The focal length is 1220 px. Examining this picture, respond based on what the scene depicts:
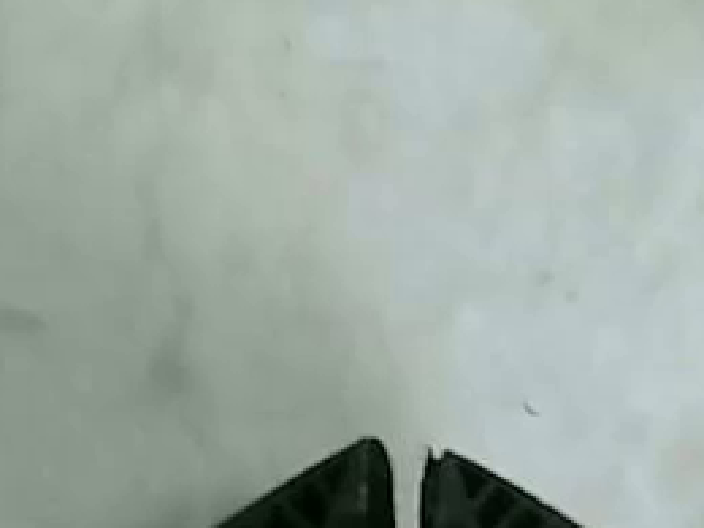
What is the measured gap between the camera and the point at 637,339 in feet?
0.511

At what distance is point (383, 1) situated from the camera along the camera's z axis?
0.525 feet

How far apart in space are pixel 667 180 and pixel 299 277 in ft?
0.163

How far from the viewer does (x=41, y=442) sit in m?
0.152

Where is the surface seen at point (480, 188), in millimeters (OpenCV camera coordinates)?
(17, -10, 158)

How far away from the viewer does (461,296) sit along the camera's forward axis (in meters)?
0.156

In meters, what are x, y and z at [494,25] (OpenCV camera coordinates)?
(0.019, -0.031, 0.160)

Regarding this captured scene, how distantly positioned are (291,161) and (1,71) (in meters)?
0.036

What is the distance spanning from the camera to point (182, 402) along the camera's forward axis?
6.03 inches

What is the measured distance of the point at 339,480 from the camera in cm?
12.8

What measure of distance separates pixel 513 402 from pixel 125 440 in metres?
0.048

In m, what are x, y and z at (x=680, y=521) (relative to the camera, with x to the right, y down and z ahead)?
(0.043, 0.033, 0.154)

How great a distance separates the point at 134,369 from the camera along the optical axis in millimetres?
153

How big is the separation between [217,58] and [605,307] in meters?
0.058

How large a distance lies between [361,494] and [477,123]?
0.057 m

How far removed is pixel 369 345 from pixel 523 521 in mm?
41

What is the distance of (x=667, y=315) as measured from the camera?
15.6 centimetres

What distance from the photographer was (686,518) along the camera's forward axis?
0.154 m
